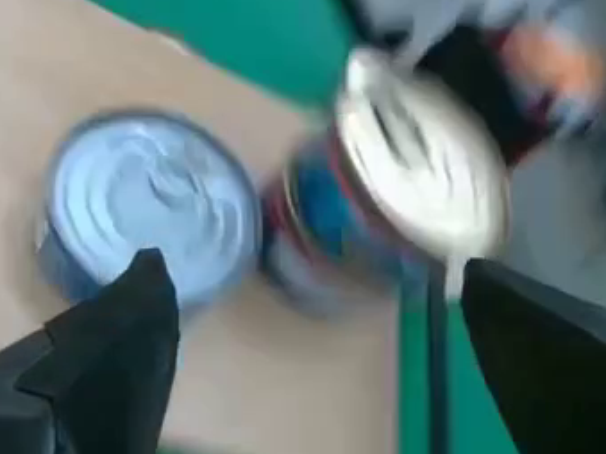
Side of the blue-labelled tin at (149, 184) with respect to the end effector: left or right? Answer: Left.
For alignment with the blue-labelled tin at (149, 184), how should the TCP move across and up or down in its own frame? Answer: 59 millimeters left; 25 millimeters down.
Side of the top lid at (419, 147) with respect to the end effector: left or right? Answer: Right.
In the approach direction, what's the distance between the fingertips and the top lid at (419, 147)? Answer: 131 millimeters.
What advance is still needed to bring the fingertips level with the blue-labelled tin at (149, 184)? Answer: 115 millimeters.
